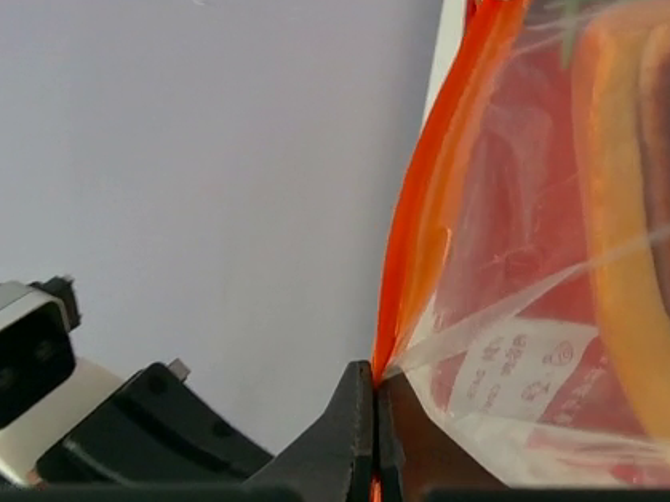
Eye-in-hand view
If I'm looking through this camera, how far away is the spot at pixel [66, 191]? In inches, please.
About 27.5 in.
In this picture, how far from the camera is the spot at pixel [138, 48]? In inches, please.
About 27.5 in.
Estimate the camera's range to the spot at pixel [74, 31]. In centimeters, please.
About 67.5 cm.
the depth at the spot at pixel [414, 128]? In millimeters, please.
About 831 mm.
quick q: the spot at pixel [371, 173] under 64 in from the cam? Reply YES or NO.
YES.
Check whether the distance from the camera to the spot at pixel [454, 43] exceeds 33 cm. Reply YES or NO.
YES.
